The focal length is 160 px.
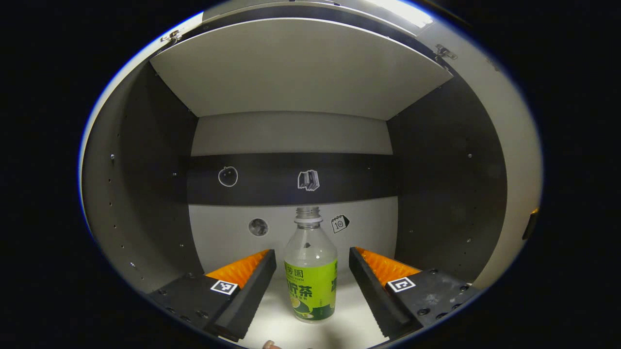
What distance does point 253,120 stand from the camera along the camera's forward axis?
0.312 metres

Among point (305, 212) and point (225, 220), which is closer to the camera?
point (305, 212)

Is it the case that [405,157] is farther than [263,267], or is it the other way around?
[405,157]

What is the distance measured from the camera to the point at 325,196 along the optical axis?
317mm

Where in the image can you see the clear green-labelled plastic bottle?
(310, 271)

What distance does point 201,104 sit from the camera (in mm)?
237

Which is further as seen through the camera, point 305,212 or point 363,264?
point 305,212

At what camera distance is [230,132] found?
300 millimetres

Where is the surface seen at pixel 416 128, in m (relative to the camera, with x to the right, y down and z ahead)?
(0.236, -0.122, 0.271)

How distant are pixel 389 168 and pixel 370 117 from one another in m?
0.160

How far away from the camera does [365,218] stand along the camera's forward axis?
329mm

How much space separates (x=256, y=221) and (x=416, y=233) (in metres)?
0.354

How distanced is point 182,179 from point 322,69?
0.358 metres

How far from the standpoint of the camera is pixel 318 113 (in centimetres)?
34.0

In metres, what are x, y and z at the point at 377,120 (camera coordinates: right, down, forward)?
(0.182, -0.174, 0.369)

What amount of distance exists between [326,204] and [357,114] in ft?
0.851

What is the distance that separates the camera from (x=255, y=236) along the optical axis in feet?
0.936

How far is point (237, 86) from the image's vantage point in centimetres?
21.2
